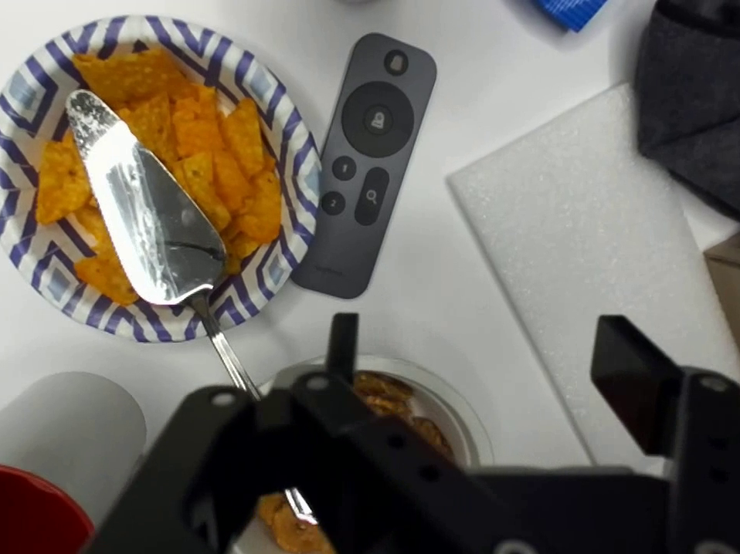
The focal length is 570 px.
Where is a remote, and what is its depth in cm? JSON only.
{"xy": [364, 165], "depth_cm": 30.8}
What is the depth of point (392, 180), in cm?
31.2
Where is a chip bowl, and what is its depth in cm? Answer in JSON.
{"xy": [11, 170], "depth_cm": 25.8}
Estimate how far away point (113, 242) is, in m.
0.274
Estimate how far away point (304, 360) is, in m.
0.328
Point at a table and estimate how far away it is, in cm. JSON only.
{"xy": [506, 76], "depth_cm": 31.3}
